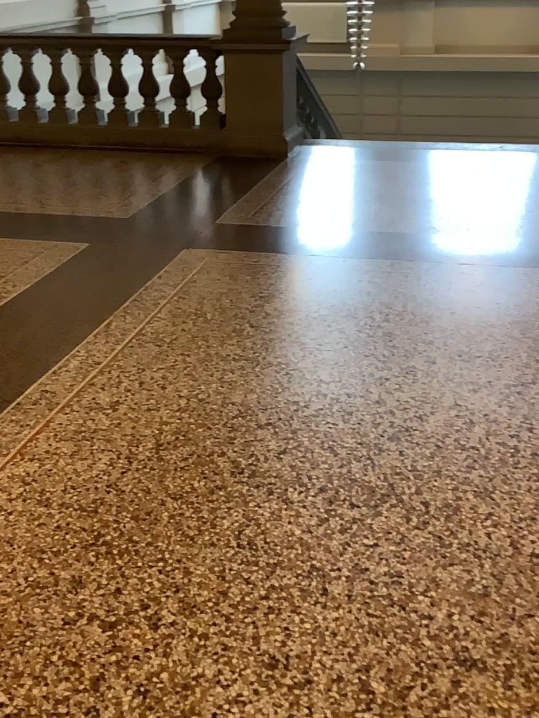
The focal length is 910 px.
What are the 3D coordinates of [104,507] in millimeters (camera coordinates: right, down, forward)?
(-479, 428, 2684)

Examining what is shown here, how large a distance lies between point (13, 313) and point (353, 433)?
184 centimetres

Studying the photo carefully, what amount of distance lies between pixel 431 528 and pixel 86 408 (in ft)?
4.39

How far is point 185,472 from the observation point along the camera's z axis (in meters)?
2.85

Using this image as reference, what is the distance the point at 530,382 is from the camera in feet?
11.1

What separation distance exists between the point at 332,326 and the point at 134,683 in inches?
84.1

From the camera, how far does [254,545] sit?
98.3 inches

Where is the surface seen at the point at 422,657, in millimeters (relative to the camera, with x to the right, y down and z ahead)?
(346, 673, 2086)

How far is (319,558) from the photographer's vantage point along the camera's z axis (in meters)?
2.44

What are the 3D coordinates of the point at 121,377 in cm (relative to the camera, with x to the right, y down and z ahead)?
(-56, 7, 348)

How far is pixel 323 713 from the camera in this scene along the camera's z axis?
6.38 feet

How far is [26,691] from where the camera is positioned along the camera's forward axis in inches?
79.5

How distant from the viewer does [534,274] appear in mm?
4455

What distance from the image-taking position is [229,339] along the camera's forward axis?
3798mm

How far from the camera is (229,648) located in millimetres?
2131
